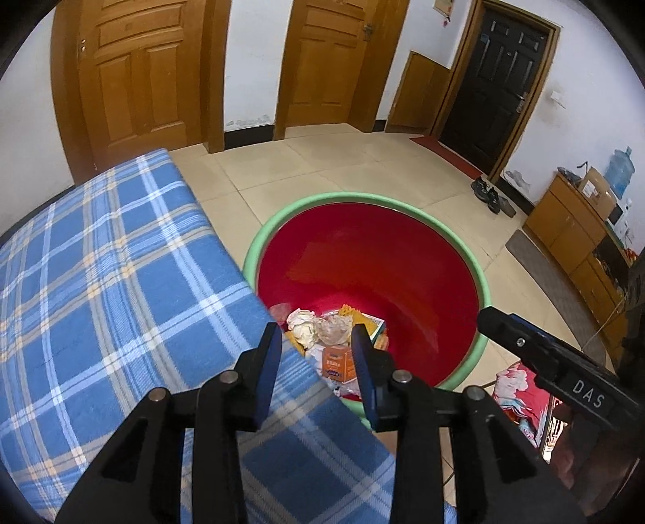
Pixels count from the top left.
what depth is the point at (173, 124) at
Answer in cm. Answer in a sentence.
The range from the camera to the point at (173, 124) is 117.3 centimeters.
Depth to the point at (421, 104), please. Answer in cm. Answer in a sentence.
In this image, the depth of the point at (421, 104) is roughly 196.2 centimeters.
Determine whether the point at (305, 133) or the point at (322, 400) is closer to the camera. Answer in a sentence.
For the point at (305, 133) versus the point at (322, 400), closer to the camera is the point at (322, 400).
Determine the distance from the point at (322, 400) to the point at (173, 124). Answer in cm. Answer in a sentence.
The direct distance between the point at (322, 400) and the point at (173, 124) works out to 169.8 centimeters.
